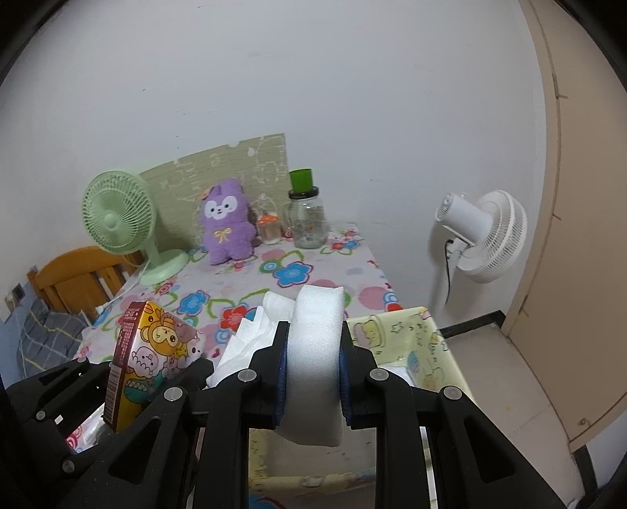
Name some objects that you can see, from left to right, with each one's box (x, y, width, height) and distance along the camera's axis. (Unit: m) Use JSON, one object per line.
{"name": "green desk fan", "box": [82, 171, 107, 115], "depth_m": 0.403}
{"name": "purple plush toy", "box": [200, 179, 56, 86], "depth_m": 0.559}
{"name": "yellow storage bin", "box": [249, 307, 223, 189], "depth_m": 0.247}
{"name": "small orange-lidded jar", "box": [257, 213, 25, 32], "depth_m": 0.602}
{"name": "glass jar", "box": [284, 186, 45, 63], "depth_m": 0.543}
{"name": "white fan", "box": [435, 190, 92, 93], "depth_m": 0.519}

